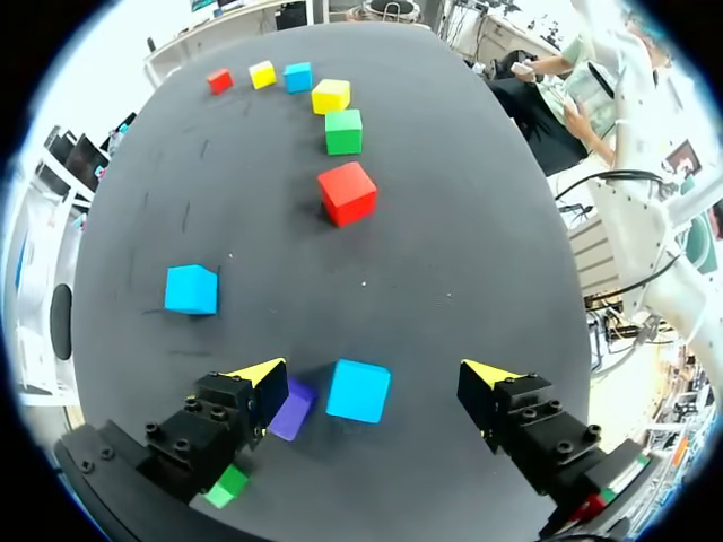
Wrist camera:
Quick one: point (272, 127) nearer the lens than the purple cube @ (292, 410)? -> nope
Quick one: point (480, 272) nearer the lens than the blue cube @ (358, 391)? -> nope
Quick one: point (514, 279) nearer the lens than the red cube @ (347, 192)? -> nope
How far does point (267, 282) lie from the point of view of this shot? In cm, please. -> 16 centimetres
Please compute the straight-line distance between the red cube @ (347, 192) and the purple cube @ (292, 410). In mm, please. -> 136 millimetres
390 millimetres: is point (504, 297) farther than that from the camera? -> nope
